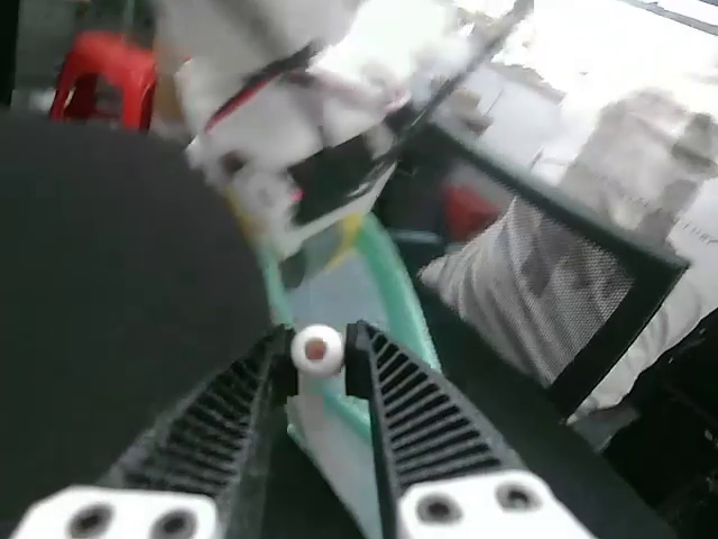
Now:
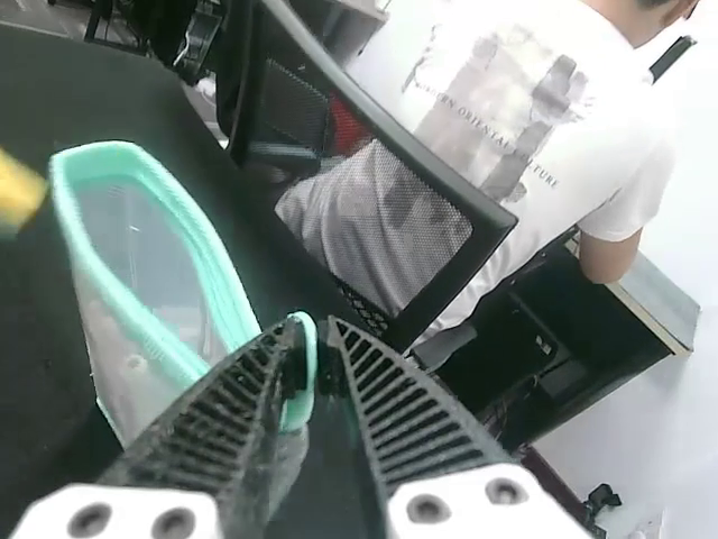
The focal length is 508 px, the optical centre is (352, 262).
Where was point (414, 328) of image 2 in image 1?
[570, 401]
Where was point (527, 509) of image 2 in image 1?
on the gripper
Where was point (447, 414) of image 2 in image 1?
on the gripper
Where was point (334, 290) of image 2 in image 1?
[483, 353]
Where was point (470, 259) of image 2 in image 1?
[633, 319]
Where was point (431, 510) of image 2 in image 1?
on the gripper
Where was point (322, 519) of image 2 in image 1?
out of view
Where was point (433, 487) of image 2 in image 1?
on the gripper
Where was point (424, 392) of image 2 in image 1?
on the gripper
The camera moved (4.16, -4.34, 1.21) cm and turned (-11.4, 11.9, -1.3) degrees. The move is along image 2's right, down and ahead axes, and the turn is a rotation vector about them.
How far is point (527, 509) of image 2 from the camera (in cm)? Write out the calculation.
Match in image 1: it moves with the camera, so can't triangulate
Depth by eye ≈ 7.4 cm
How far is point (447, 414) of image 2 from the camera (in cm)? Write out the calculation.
Match in image 1: it moves with the camera, so can't triangulate
Depth by eye ≈ 9.6 cm
